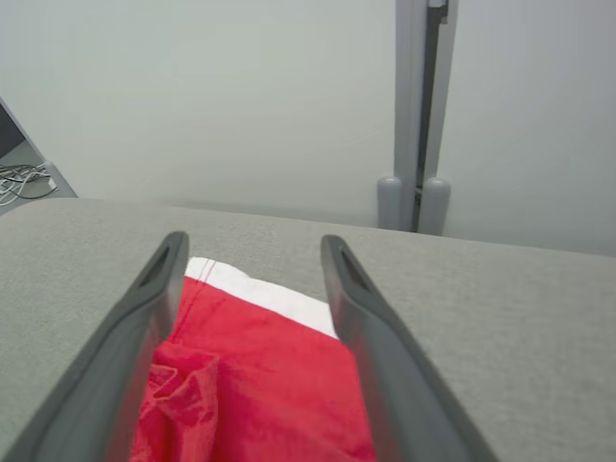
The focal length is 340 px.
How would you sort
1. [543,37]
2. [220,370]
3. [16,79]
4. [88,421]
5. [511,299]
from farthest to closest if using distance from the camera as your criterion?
[16,79] → [543,37] → [511,299] → [220,370] → [88,421]

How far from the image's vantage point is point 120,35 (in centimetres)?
55.6

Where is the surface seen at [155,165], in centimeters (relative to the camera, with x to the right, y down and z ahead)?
(-36.5, -15.8, 77.1)

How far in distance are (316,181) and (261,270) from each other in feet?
1.182

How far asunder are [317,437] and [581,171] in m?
0.522

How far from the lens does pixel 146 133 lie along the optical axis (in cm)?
70.5

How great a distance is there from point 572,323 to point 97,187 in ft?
3.471

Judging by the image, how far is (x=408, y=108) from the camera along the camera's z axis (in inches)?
19.92

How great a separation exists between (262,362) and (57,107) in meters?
0.890

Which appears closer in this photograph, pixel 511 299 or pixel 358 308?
pixel 358 308

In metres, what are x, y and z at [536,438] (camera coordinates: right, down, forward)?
(0.121, 0.111, 0.196)

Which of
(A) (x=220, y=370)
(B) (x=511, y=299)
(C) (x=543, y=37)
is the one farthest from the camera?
(C) (x=543, y=37)

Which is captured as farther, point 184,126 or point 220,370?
point 184,126

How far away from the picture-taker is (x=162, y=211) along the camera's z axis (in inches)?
16.67

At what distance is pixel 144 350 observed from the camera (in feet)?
0.228

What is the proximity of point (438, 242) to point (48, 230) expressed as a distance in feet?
1.563

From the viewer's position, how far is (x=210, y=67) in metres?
0.546

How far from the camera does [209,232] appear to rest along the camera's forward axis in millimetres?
374

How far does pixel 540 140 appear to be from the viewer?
484 mm

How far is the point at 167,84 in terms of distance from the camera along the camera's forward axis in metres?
0.597

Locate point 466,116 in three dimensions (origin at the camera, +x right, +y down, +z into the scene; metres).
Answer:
(0.214, -0.157, 0.493)

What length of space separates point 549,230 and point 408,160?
0.241m
